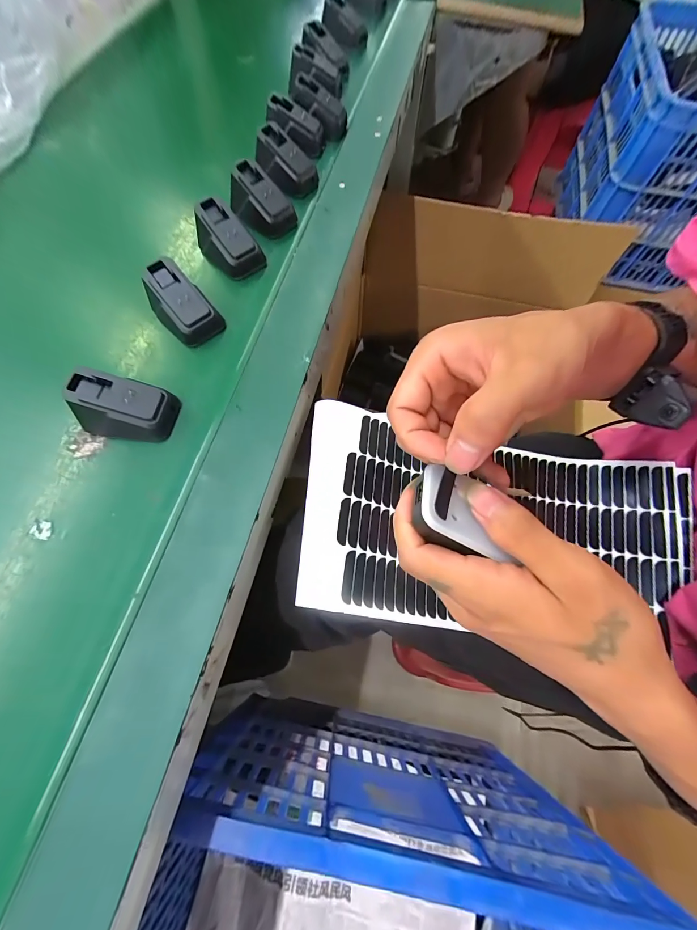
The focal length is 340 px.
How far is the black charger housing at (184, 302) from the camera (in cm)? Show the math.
Endpoints: (146, 267), (209, 340)
Physical span ≈ 8.3 cm
Span in the image = √((209 − 146)² + (340 − 267)²) = 96 px
Depth = focal length × physical span ÷ span in the image = 340 × 8.3 ÷ 96 = 29.4 cm
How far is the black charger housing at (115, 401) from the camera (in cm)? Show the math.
Endpoints: (64, 394), (176, 421)
Physical span ≈ 8.6 cm
Span in the image = √((176 − 64)² + (421 − 394)²) = 115 px
Depth = focal length × physical span ÷ span in the image = 340 × 8.6 ÷ 115 = 25.4 cm
